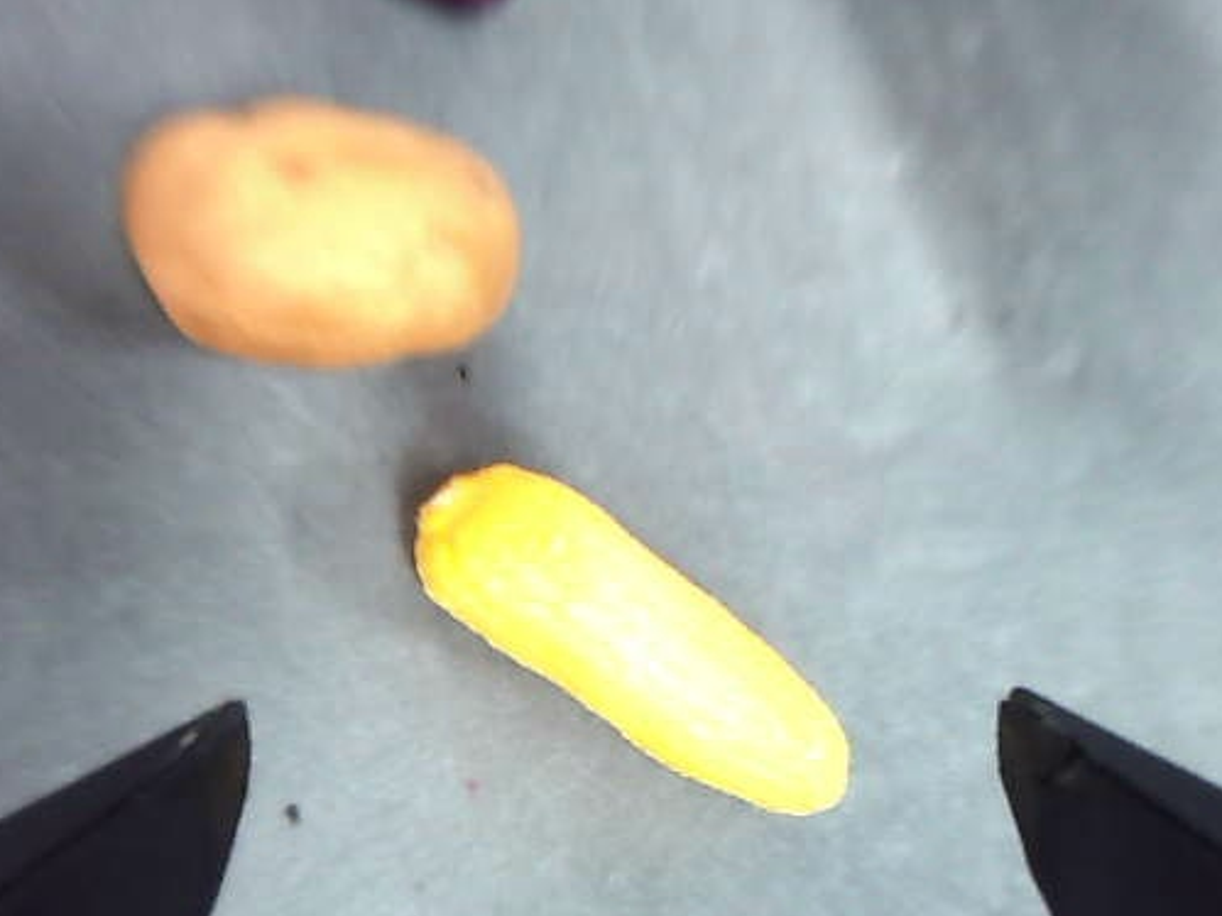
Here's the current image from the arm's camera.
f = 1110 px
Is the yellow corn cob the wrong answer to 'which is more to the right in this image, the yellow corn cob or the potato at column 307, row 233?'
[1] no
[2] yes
1
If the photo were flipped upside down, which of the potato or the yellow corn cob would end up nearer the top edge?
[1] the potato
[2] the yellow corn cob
2
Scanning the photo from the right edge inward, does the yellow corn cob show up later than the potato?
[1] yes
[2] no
2
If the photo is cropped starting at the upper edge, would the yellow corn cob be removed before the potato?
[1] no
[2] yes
1
